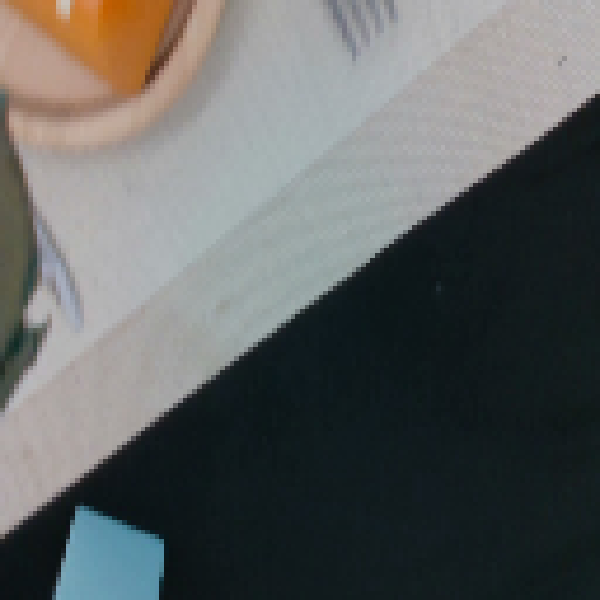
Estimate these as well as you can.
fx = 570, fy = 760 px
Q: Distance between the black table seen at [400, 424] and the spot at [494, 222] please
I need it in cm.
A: 9.7 centimetres.
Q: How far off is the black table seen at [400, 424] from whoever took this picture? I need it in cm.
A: 31.1 centimetres.
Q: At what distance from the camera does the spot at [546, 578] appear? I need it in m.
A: 0.358 metres.
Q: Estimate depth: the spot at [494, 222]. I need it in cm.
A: 26.2 centimetres.
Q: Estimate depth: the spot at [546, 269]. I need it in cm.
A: 27.2 centimetres.
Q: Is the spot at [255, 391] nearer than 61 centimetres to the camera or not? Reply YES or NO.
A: YES.
